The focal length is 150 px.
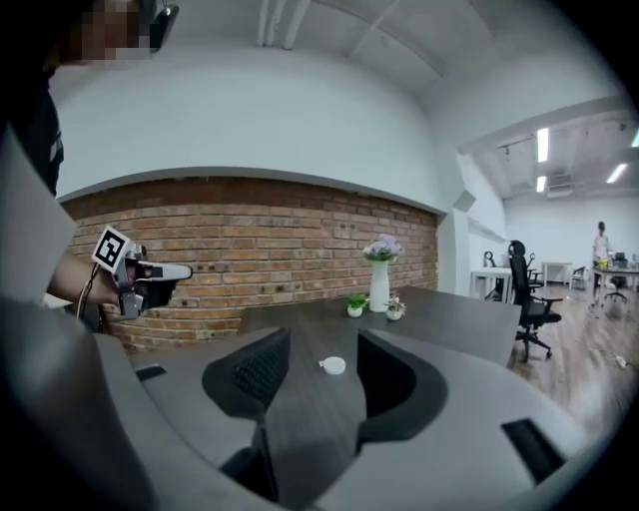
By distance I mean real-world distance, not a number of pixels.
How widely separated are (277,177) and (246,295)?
0.62 meters

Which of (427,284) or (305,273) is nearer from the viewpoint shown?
(305,273)

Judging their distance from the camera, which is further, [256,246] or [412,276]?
[412,276]

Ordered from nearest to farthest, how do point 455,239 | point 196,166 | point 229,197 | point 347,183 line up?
point 196,166
point 229,197
point 347,183
point 455,239

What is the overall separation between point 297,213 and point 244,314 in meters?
0.58

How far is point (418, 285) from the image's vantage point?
1.17 meters

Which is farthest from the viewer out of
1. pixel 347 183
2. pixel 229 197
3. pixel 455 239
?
pixel 455 239

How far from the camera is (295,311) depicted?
2.204 feet

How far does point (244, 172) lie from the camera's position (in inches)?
24.23

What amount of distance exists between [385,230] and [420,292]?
1.634 feet

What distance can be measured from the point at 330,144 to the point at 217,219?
2.404 feet

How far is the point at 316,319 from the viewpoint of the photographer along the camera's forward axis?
1.929 ft

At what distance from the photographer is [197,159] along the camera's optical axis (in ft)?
1.62

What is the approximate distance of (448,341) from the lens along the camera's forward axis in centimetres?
33.7

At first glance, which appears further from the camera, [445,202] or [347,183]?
[445,202]

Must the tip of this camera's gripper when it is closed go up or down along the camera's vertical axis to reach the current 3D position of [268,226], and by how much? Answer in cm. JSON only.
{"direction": "up", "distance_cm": 20.8}

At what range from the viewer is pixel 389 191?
34.85 inches

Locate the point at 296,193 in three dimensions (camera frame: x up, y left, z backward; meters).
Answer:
(0.353, 0.147, -0.802)

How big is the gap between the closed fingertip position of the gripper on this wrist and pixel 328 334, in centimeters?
41.8

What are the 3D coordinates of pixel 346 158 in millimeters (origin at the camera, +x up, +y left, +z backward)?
(563, -142, -773)

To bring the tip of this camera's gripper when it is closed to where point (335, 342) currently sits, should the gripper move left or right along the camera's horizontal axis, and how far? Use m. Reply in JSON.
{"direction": "right", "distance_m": 0.049}

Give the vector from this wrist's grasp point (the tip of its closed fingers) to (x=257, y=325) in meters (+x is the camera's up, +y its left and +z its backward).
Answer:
(-0.213, 0.240, -0.411)

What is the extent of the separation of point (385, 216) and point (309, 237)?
0.61 m

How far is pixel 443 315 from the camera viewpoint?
0.51 metres

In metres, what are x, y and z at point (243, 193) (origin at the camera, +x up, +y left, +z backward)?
(0.327, 0.412, -0.699)

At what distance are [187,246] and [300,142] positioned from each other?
2.554ft

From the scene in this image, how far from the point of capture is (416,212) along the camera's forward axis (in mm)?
1177
